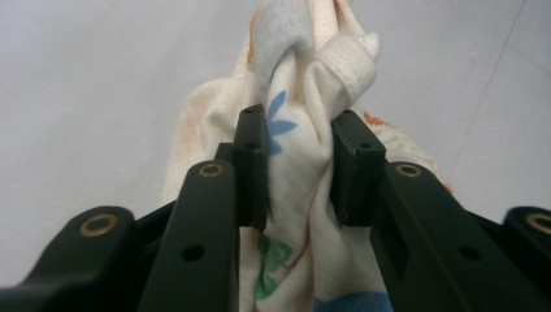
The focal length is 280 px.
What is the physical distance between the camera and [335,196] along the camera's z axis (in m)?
0.091

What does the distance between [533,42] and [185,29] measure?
21.4cm

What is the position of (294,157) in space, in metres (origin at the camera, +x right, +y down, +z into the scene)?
(0.006, 0.001, 0.088)

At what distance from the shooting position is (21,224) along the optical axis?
10.0 cm

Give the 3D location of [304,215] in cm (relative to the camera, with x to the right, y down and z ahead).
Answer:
(1.0, 1.9, 9.1)

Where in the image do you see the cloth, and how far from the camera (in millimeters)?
(296, 161), 88 millimeters

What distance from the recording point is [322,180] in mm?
92

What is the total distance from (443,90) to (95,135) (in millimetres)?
172

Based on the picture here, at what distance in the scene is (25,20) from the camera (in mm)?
121

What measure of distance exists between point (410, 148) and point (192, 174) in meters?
0.081

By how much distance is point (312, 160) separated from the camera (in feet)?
0.289

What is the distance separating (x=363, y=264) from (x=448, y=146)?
0.091 meters

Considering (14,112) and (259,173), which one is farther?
(14,112)

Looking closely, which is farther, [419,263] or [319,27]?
[319,27]

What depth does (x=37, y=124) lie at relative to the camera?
0.110m

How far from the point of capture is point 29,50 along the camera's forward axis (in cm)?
11.8

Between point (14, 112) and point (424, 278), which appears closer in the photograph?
point (424, 278)

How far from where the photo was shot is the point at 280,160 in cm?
8.9
